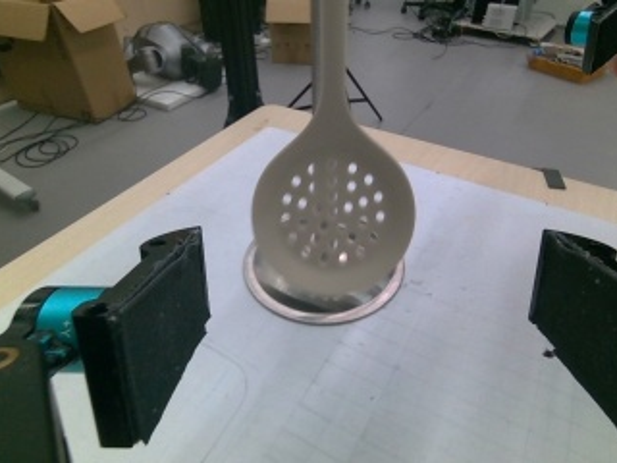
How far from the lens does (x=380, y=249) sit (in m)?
0.265

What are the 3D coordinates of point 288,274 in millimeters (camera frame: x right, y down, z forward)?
(-13, 28, 272)

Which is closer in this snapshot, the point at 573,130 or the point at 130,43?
the point at 573,130

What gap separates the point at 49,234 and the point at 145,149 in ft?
1.927

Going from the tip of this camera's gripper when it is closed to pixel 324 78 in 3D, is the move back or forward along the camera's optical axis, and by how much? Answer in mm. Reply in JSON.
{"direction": "forward", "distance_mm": 121}

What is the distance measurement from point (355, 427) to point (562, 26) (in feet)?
13.495

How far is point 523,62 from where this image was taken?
273.0 centimetres

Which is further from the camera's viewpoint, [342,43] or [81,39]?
[81,39]

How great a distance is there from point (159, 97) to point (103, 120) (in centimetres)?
30.0

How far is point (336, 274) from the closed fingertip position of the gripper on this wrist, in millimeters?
161

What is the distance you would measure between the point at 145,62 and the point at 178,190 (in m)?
2.112

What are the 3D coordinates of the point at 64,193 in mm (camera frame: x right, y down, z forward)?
(-914, -141, 1608)

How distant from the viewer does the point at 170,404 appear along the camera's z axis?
0.957 feet

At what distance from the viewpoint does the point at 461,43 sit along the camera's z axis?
304.5cm

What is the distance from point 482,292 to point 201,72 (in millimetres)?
2226

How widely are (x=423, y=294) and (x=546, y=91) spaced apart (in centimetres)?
252.3

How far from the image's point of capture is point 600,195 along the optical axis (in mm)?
499

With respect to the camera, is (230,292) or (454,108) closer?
(230,292)

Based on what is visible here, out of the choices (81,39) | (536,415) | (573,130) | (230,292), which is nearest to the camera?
(536,415)

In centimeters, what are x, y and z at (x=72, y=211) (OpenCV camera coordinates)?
(-83.9, -7.2, 152.4)

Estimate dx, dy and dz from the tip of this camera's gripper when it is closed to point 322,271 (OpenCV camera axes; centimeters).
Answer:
(-0.5, 1.8, 16.0)

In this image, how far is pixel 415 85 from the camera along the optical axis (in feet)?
7.985

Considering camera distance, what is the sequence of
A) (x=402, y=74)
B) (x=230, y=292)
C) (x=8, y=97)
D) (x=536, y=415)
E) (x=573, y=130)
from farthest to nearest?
(x=402, y=74) → (x=8, y=97) → (x=573, y=130) → (x=230, y=292) → (x=536, y=415)

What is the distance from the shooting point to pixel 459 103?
2.242 meters

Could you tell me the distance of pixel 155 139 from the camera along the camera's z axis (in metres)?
1.920

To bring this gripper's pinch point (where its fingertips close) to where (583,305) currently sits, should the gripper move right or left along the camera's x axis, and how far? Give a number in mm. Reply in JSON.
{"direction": "right", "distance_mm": 33}

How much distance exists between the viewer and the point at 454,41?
10.166 feet
